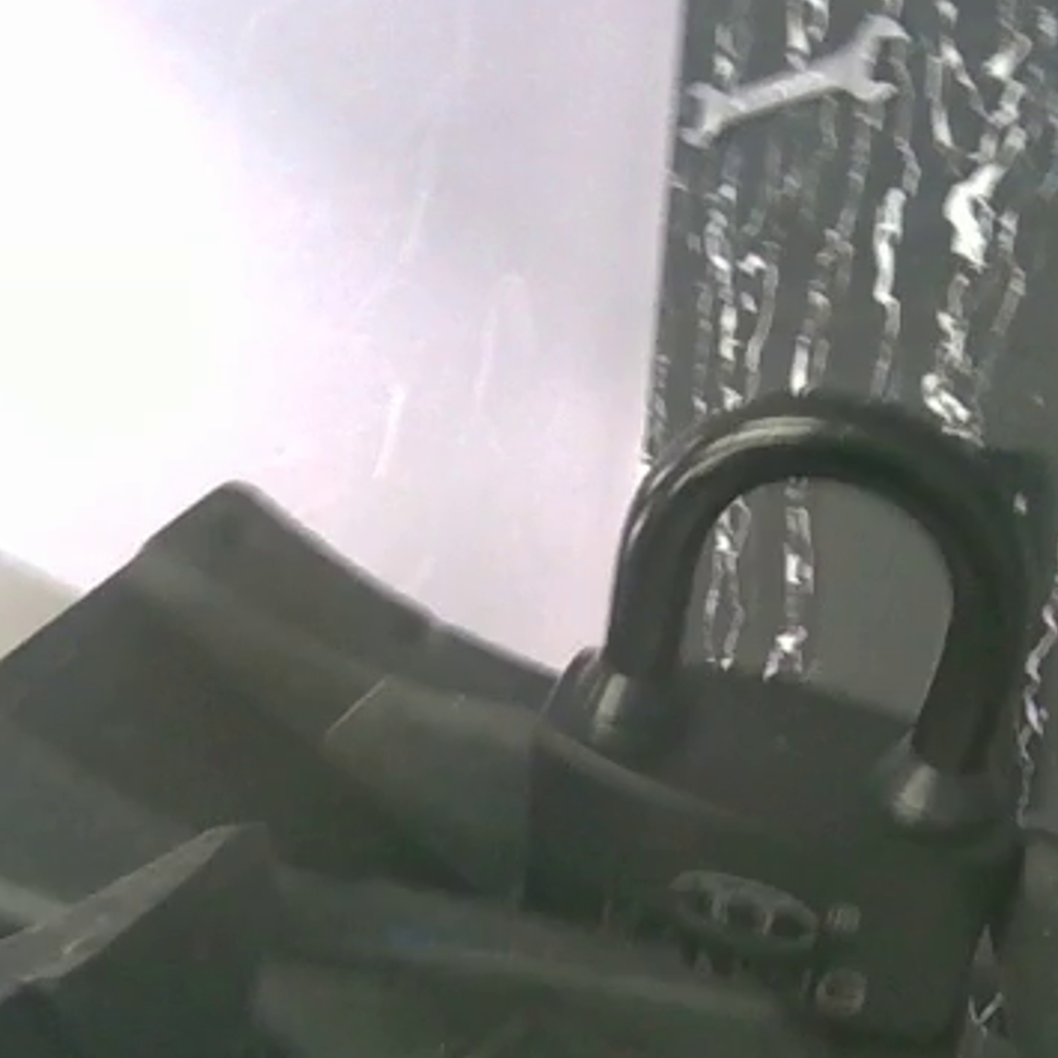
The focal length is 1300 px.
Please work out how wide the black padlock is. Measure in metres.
About 0.05 meters
